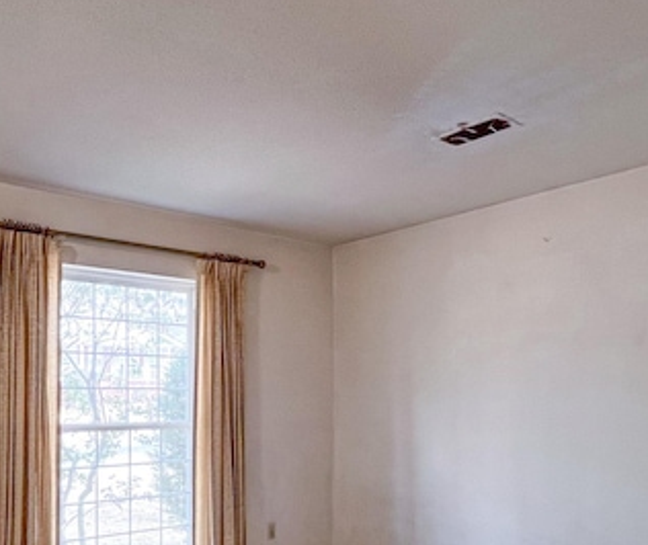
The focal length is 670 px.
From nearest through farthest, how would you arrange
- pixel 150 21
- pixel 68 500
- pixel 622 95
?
pixel 150 21
pixel 622 95
pixel 68 500

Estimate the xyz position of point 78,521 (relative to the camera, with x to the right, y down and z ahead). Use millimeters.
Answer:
(-1419, 1441, 3551)

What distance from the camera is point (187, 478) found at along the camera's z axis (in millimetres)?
4075

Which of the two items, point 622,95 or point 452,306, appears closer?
point 622,95

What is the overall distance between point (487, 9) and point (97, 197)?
243 cm

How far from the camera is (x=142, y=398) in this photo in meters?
3.97

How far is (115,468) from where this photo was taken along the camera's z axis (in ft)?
12.4

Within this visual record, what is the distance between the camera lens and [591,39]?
240cm

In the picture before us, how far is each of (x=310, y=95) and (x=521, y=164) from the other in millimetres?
1355

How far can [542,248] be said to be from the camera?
400 cm

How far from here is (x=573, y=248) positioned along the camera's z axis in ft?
12.7

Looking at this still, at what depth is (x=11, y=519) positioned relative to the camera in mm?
3096

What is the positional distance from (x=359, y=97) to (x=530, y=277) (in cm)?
182

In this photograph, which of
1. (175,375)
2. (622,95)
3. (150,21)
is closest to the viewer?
(150,21)

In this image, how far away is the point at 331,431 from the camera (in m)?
4.91

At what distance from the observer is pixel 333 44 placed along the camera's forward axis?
231 centimetres

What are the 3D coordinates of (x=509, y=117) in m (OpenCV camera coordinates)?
(0.72, -0.60, 2.97)

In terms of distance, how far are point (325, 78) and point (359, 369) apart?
2690 millimetres

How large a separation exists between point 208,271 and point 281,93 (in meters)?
1.83

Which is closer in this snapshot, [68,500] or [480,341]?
[68,500]

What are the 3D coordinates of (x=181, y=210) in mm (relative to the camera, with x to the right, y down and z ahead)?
(-894, -375, 4145)

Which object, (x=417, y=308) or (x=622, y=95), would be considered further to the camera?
(x=417, y=308)

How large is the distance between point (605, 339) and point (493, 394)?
0.71 metres
